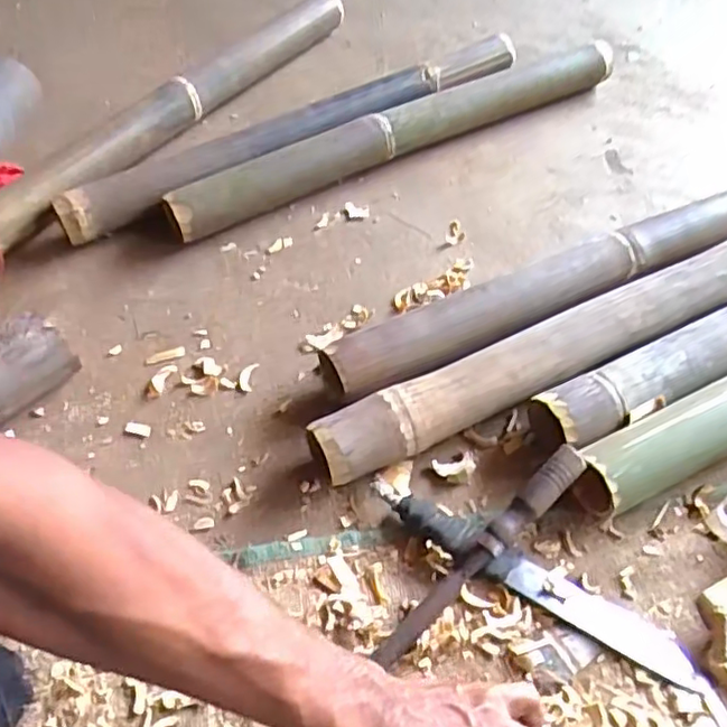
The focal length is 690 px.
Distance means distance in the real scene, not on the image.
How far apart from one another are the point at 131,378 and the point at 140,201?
0.225m

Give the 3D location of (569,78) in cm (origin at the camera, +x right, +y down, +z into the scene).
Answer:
(25.9, -35.8, 87.2)

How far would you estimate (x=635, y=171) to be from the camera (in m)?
0.821

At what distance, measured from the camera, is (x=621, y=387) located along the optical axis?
59.5 centimetres

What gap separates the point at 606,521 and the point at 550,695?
15.0cm

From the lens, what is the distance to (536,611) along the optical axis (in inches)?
20.95

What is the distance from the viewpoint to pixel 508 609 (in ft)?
1.749

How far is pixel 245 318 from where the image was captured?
0.722m

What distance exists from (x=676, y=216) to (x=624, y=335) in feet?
0.590

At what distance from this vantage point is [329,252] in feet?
2.529

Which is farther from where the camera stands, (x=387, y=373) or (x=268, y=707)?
(x=387, y=373)

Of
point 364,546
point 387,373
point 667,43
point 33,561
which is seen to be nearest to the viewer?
point 33,561

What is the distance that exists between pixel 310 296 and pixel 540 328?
0.796 ft

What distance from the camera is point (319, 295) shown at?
73.5cm

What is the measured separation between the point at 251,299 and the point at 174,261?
0.108 metres

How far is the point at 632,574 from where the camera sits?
0.550 meters

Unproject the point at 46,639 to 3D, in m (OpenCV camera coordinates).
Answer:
(-0.145, 0.126, 0.313)

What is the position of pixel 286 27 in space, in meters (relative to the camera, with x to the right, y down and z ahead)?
(-0.102, -0.443, 0.905)

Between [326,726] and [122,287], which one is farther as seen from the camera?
[122,287]

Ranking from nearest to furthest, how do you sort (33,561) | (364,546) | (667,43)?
(33,561)
(364,546)
(667,43)

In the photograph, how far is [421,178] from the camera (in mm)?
827

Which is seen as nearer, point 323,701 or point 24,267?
point 323,701

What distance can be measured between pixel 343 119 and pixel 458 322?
1.055ft
